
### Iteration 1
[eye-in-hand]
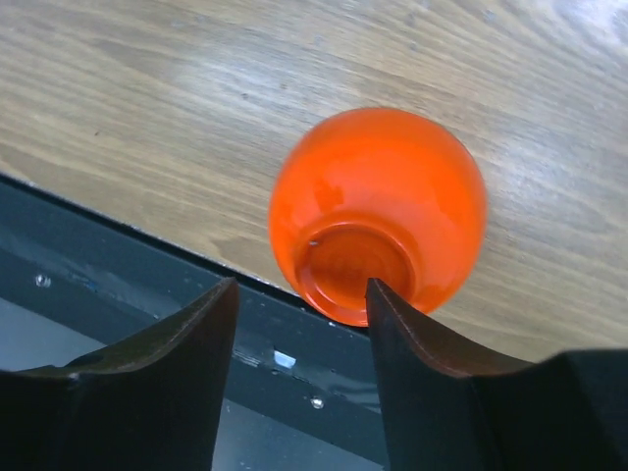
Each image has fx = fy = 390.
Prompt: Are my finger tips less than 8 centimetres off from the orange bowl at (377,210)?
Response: Yep


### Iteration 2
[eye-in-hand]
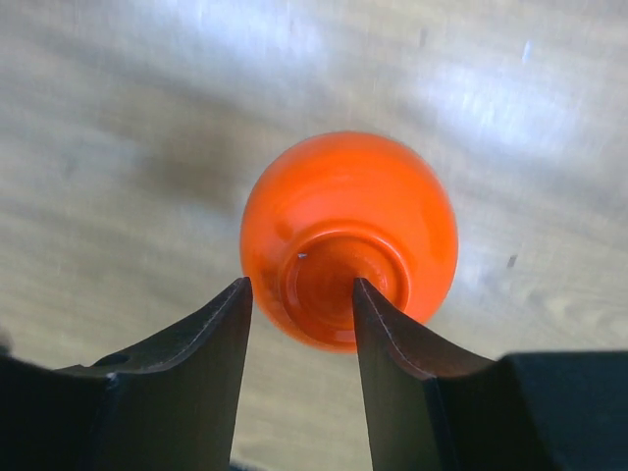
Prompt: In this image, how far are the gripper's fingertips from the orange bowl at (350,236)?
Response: The orange bowl at (350,236) is located 2.8 centimetres from the end effector's fingertips.


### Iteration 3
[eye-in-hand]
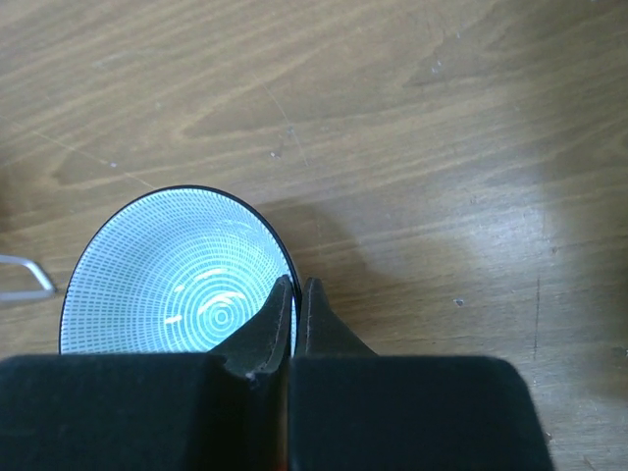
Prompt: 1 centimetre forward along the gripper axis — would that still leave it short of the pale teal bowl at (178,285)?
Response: Yep


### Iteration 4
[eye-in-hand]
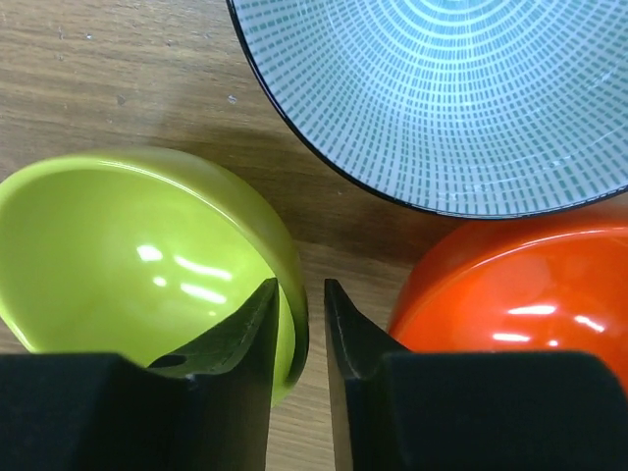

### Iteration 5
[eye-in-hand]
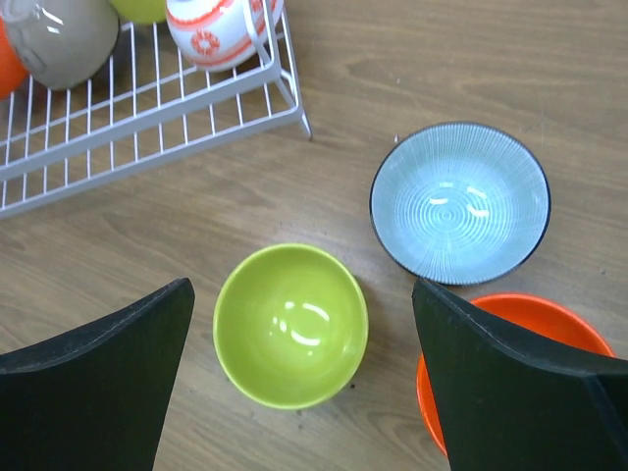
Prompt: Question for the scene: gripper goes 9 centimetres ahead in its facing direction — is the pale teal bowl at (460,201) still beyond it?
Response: Yep


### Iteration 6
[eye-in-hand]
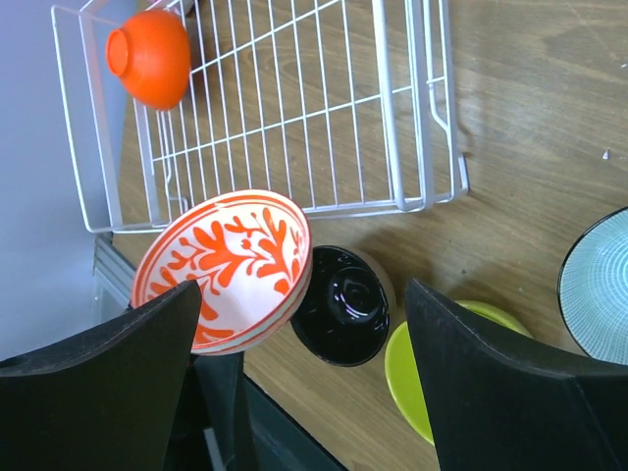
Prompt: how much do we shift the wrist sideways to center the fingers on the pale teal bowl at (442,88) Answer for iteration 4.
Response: To line the gripper up with the pale teal bowl at (442,88), it needs to move 4.3 centimetres right.

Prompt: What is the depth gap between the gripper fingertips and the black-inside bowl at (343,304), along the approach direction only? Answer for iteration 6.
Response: In the gripper's forward direction, the gap from the tips to the black-inside bowl at (343,304) measures 11.8 centimetres.

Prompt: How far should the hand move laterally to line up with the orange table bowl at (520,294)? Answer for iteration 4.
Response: The side-to-side move that centers the gripper on the orange table bowl at (520,294) is 8.9 centimetres right.

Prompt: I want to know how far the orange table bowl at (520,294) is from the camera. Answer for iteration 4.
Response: The z-distance from the camera to the orange table bowl at (520,294) is 15.5 centimetres.

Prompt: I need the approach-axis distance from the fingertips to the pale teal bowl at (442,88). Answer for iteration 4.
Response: Counting only the direction the gripper points, the pale teal bowl at (442,88) is ahead of the jaw tips by 2.5 centimetres.

